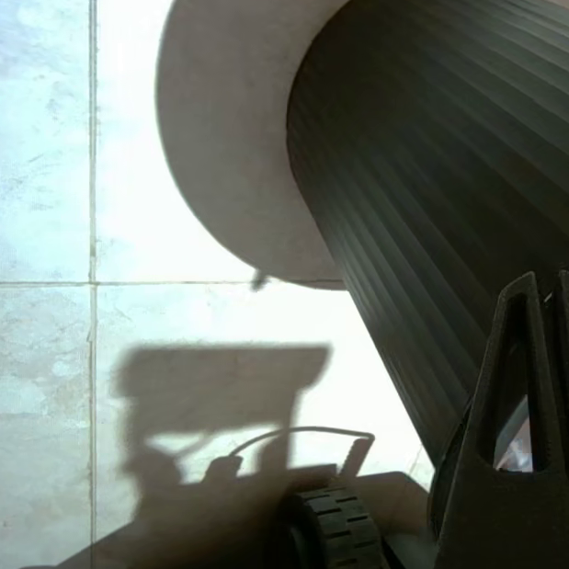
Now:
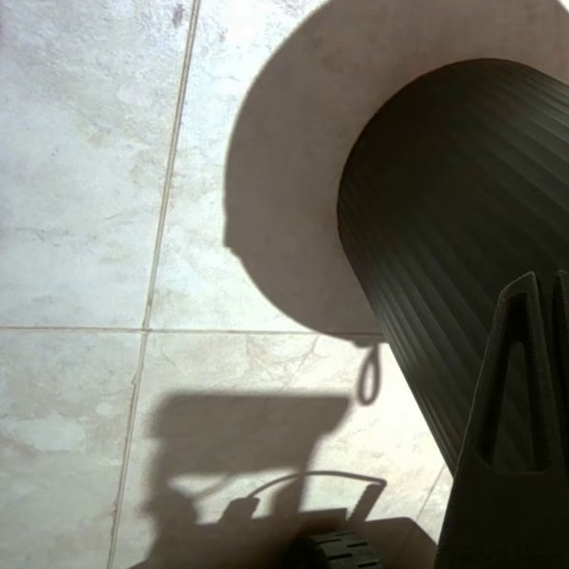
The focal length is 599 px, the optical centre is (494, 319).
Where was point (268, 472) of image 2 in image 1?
[249, 428]
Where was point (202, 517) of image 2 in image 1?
[185, 477]
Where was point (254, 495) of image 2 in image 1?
[236, 454]
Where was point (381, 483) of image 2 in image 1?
[369, 437]
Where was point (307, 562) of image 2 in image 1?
[296, 518]
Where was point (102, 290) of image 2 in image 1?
[38, 240]
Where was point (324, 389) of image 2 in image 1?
[298, 339]
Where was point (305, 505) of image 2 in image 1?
[293, 461]
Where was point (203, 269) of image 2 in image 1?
[147, 215]
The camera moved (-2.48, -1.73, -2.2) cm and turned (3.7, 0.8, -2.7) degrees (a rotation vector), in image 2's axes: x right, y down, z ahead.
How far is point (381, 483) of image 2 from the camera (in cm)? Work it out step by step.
In image 1: (369, 437)
Lens distortion: small
Without the rotation = (369, 437) rotated by (-3.7, -0.8, 2.7) degrees = (352, 472)
Parallax in x = 352 - 381 = -29 px
Pixels from centre = 352 - 494 = -142 px
Depth = (focal length * move right - pixels from centre * move ahead) / parallax = (599 * (-2.48) - (-142) * (-2.2)) / (-29) = (-1485.52 - 312.4) / (-29) = -1797.92 / (-29) = 62.0 cm
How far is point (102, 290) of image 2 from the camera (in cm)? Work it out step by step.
In image 1: (38, 240)
Lens distortion: small
Without the rotation = (38, 240) rotated by (-3.7, -0.8, 2.7) degrees = (32, 257)
Parallax in x = 32 - 102 = -70 px
Pixels from centre = 32 - 494 = -462 px
Depth = (focal length * move right - pixels from centre * move ahead) / parallax = (599 * (-2.48) - (-462) * (-2.2)) / (-70) = (-1485.52 - 1016.4) / (-70) = -2501.92 / (-70) = 35.7 cm
